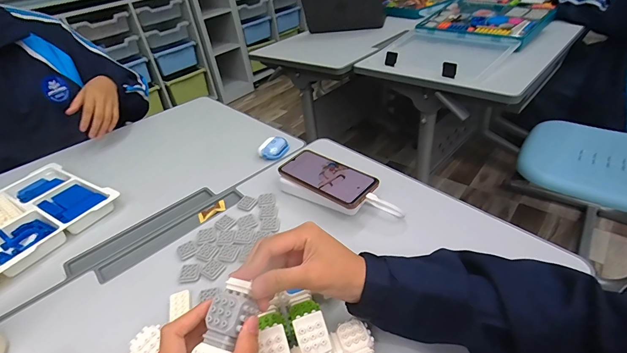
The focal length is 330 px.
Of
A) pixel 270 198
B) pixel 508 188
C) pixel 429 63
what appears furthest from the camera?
pixel 508 188

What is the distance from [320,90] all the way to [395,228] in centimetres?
213.9

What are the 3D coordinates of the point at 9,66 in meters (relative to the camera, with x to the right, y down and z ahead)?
(-0.738, -0.267, 0.801)

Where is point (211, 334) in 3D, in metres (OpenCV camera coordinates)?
(-0.083, 0.128, 0.268)

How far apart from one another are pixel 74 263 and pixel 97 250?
0.034 meters

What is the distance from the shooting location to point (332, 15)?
141.9 cm

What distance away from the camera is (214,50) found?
2.378 m

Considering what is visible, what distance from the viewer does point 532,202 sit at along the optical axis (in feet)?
4.459

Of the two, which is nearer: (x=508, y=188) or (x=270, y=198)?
(x=270, y=198)

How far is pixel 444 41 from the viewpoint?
1.130 meters

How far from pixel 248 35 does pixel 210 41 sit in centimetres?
35.0

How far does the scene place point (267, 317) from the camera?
1.191ft

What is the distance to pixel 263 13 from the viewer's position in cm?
257.8

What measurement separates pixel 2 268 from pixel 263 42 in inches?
98.89

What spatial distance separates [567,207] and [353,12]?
1161mm

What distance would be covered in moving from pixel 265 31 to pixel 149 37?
926mm

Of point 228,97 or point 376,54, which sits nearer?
point 376,54

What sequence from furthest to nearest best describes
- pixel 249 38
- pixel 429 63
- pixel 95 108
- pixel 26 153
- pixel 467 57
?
1. pixel 249 38
2. pixel 429 63
3. pixel 467 57
4. pixel 26 153
5. pixel 95 108

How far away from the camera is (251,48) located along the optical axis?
2611 mm

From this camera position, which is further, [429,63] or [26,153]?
[429,63]

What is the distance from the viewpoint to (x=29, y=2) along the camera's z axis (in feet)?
5.018

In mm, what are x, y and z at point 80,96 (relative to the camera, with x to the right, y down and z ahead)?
(-548, -189, 778)

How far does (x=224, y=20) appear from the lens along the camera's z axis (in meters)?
2.346
